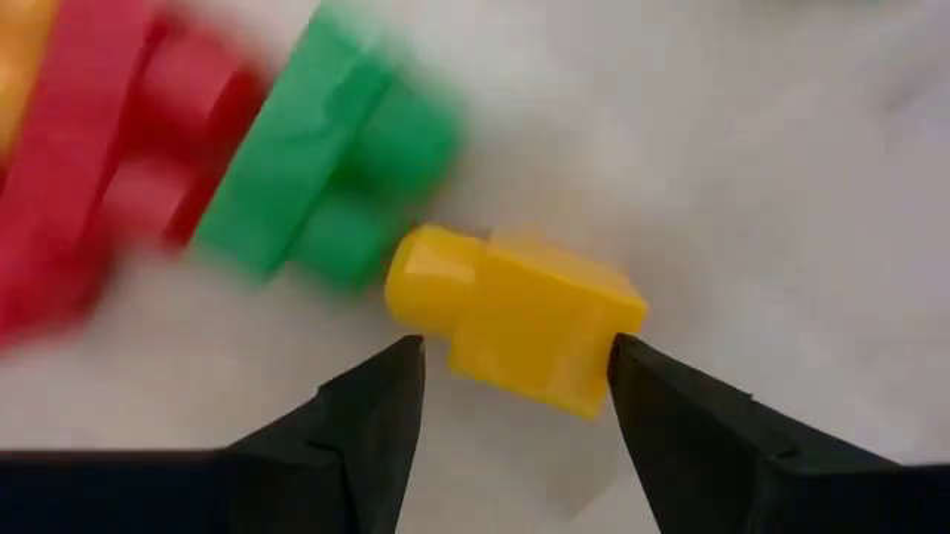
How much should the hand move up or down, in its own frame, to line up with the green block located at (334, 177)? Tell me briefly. The gripper should go 3.7 cm up.
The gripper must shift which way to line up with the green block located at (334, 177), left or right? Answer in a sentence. In this image, the green block located at (334, 177) sits on the gripper's left.
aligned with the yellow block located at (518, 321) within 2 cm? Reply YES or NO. YES
